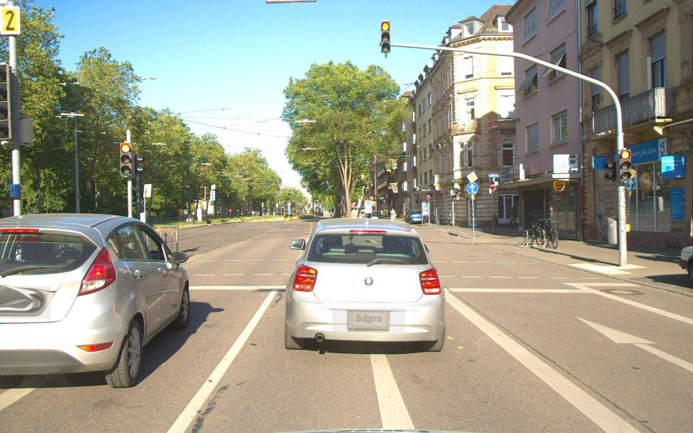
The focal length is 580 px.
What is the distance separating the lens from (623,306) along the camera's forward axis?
9.81 metres

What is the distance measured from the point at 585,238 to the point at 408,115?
43539mm

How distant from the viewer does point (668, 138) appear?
65.5ft

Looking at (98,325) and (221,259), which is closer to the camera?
(98,325)

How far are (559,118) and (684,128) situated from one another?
35.4 feet

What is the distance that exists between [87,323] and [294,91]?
6309cm

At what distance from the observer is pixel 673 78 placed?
19565 mm

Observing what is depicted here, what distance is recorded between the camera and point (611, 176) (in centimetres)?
1640

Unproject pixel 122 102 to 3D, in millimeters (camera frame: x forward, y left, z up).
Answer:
(66293, 26116, 11988)

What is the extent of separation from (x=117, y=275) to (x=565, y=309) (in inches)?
278

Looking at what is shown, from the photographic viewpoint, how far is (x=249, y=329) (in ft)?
24.3

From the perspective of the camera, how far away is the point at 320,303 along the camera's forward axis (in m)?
5.92

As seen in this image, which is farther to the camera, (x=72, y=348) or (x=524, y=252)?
(x=524, y=252)

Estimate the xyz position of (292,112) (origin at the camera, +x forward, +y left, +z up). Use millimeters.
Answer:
(68616, 7045, 11343)

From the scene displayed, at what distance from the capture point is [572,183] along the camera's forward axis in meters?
27.4

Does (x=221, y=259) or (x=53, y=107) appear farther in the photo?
(x=53, y=107)

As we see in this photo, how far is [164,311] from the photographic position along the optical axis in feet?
20.4

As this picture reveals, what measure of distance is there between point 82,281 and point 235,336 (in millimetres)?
2719

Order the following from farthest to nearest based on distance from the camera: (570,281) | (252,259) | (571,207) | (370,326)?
(571,207), (252,259), (570,281), (370,326)

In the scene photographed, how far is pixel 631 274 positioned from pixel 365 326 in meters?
10.3

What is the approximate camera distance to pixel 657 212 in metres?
21.2

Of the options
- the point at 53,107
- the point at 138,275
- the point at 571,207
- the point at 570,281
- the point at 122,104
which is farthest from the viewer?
the point at 122,104

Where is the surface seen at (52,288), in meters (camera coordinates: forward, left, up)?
(4.45, 2.29, -0.55)
